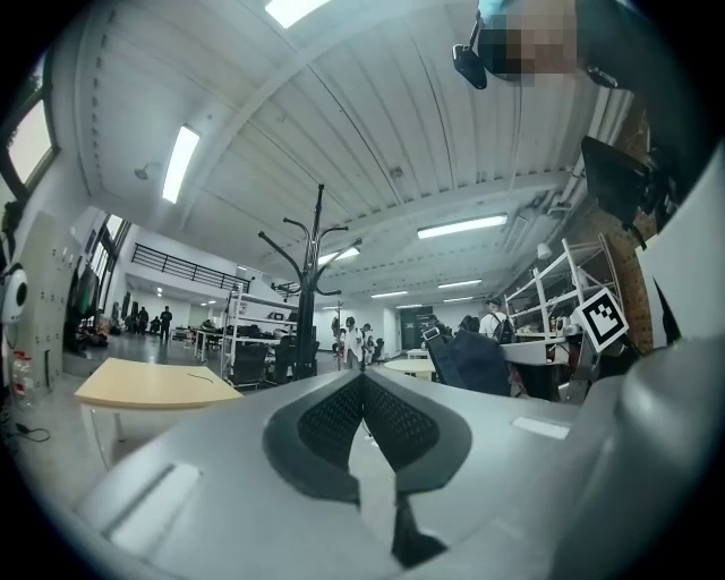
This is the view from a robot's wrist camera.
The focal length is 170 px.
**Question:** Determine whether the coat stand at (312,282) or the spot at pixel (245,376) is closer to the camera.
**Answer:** the coat stand at (312,282)

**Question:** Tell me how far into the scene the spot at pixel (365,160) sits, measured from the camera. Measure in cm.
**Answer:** about 154.7 cm

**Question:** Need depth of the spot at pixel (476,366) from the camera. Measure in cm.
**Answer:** about 19.5 cm

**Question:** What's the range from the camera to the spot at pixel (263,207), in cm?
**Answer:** about 216.3 cm

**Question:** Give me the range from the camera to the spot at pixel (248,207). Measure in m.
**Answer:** about 2.116 m

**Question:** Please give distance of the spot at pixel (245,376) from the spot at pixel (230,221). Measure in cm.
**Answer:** about 247.0 cm

